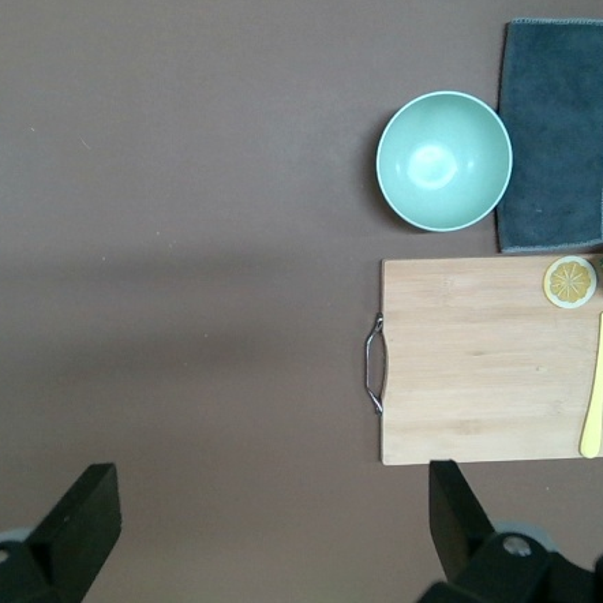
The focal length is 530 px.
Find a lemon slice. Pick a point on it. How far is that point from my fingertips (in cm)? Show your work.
Where the fingertips would meet: pixel (275, 469), depth ≈ 16.4 cm
Lemon slice: pixel (569, 278), depth ≈ 57.0 cm
Forward = object depth − fingertip depth = 57.0 − 16.4 = 40.6 cm
Right of the fingertips ≈ 29.2 cm
Down from the fingertips ≈ -5.8 cm
Total distance = √(forward² + right² + down²) = √(40.6² + 29.2² + (-5.8)²) = 50.3 cm
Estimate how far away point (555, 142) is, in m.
0.56
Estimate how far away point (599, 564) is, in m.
0.10
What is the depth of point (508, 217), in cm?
56.6
